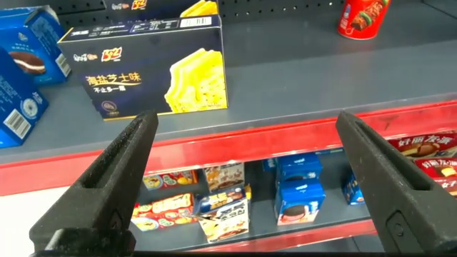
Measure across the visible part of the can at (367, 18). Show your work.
Physical size ≈ 6.4 cm
Opposite edges: (342, 10), (381, 23)
Size in the image = √((381 − 342)² + (23 − 10)²) = 41 px
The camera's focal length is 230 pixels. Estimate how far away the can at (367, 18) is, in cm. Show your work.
Distance = focal length × physical size / size in the image = 230 × 6.4 / 41 = 35.9 cm
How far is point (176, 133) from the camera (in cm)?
26.4
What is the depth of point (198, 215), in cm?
47.1
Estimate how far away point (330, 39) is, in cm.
40.2
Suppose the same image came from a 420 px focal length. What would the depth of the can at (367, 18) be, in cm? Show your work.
Distance = focal length × physical size / size in the image = 420 × 6.4 / 41 = 65.6 cm
